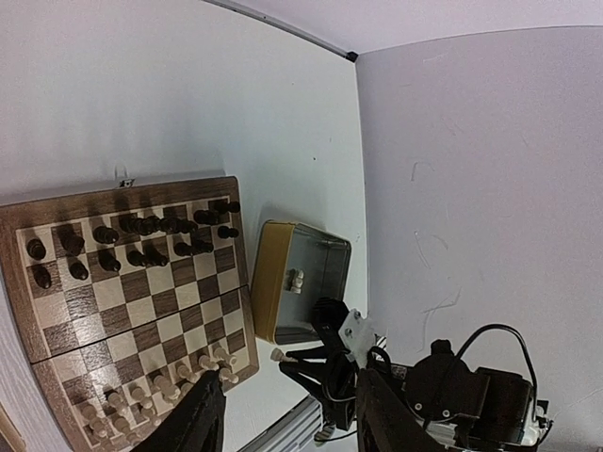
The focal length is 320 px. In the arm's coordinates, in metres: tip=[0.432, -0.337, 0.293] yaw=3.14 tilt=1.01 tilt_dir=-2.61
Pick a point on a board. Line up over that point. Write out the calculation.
Board: at (104, 333)
Where the gripper would land: (68, 278)
Gap right in the image: about 0.032 m
Gap up in the image: about -0.060 m
Image right, in the arm's axes = (cos(yaw), sin(yaw)) = (cos(3.14), sin(3.14)) = (-1.000, 0.002)
Image up, in the arm's axes = (-sin(yaw), cos(yaw)) = (-0.002, -1.000)
Move = gap right * image right + gap up * image up = 0.032 * (-1.000, 0.002) + (-0.060) * (-0.002, -1.000) = (-0.032, 0.060) m
Goal = tip + move = (0.432, -0.337) + (-0.032, 0.060) = (0.400, -0.277) m
Length of the move = sqrt((-0.032)^2 + 0.060^2) = 0.068 m
Lined up before the move (within 0.02 m)? 0.068 >= 0.02, so no
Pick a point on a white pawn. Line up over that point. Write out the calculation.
White pawn: at (220, 353)
Where the gripper would land: (68, 278)
Gap right in the image: about 0.184 m
Gap up in the image: about -0.120 m
Image right, in the arm's axes = (cos(yaw), sin(yaw)) = (cos(3.14), sin(3.14)) = (-1.000, 0.002)
Image up, in the arm's axes = (-sin(yaw), cos(yaw)) = (-0.002, -1.000)
Move = gap right * image right + gap up * image up = 0.184 * (-1.000, 0.002) + (-0.120) * (-0.002, -1.000) = (-0.184, 0.120) m
Goal = tip + move = (0.432, -0.337) + (-0.184, 0.120) = (0.248, -0.217) m
Length of the move = sqrt((-0.184)^2 + 0.120^2) = 0.220 m
Lined up before the move (within 0.02 m)? 0.220 >= 0.02, so no
